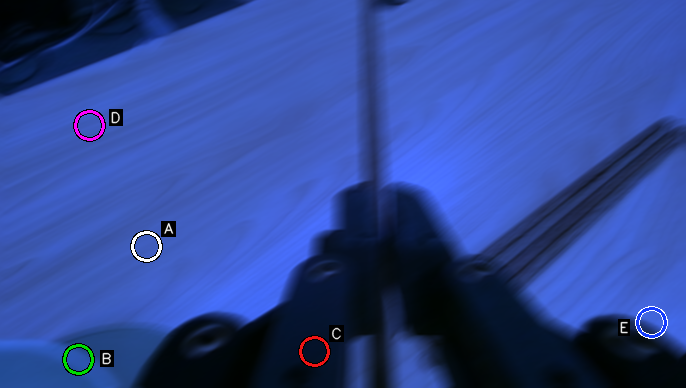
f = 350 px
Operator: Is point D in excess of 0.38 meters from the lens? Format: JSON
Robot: {"value": false}
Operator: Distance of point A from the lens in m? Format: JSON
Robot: {"value_m": 0.214}
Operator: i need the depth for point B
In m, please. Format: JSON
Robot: {"value_m": 0.113}
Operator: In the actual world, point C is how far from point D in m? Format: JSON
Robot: {"value_m": 0.306}
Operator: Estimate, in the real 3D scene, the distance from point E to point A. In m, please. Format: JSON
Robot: {"value_m": 0.285}
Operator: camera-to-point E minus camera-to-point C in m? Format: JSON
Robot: {"value_m": 0.130}
